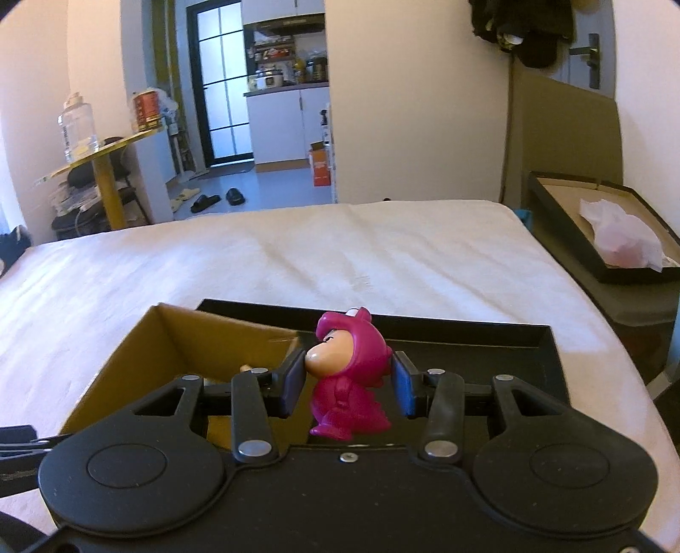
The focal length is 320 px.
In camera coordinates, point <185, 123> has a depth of 253.4 cm.
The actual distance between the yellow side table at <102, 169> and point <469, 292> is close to 114.0 cm.
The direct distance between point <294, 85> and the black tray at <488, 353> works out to 250.2 cm.
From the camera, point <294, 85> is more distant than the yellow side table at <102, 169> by 134.5 cm.
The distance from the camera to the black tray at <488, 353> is 29.7 cm.
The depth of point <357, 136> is 137.2 cm.
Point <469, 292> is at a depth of 39.4 cm.
